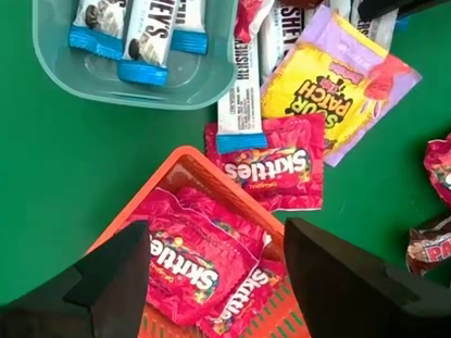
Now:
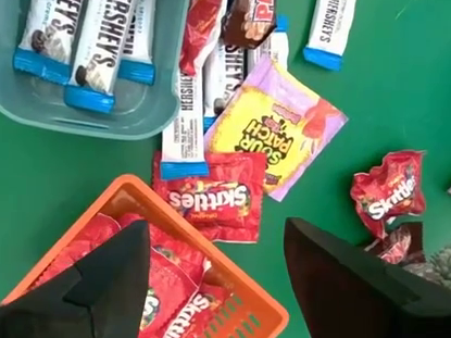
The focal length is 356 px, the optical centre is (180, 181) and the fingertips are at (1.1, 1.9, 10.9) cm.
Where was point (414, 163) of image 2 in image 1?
out of view
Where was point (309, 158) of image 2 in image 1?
[370, 121]
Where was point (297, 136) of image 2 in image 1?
[357, 98]
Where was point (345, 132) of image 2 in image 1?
[417, 92]
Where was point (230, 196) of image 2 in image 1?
[289, 162]
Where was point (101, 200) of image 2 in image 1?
[159, 173]
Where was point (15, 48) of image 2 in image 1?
[70, 25]
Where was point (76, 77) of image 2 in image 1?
[129, 51]
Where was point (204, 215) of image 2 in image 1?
[263, 185]
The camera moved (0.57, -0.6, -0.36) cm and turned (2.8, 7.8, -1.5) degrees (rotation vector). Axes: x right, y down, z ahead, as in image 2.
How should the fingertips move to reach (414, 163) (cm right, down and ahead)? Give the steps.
In image 1: out of view, so can't triangulate
Depth by eye ≈ 29.6 cm
Right of the camera ≈ 19.7 cm
Down from the camera ≈ -1.5 cm
From the fingertips = (right, down, depth) - fingertips = (19.7, -1.5, 29.6) - (1.1, 1.9, 10.9) = (18.6, -3.4, 18.7) cm
Is that point where the fingertips would close? no
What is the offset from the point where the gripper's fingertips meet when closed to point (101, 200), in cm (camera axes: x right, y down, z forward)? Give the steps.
In image 1: (159, 173)
Lens distortion: small
Corrected for the turn = (159, 173) rotated by (-2.8, -7.8, 1.5) degrees = (110, 189)
Disparity in y = 189 - 200 = -11 px
Pixels from centre = 189 - 181 = 8 px
Depth = (focal length · move down - pixels from centre · move ahead) / disparity = (356 · (-0.6) - 8 · (-0.36)) / (-11) = (-213.6 - (-2.88)) / (-11) = -210.72 / (-11) = 19.2 cm
Right of the camera = (x - centre x) · depth / focal length = (101 - 180) · 19.2 / 356 = -4.3 cm
Down from the camera = (y - centre y) · depth / focal length = (200 - 181) · 19.2 / 356 = 1.0 cm
From the fingertips = (right, down, depth) - fingertips = (-4.3, 1.0, 19.2) - (1.1, 1.9, 10.9) = (-5.4, -0.9, 8.3) cm
Is that point where the fingertips would close? no
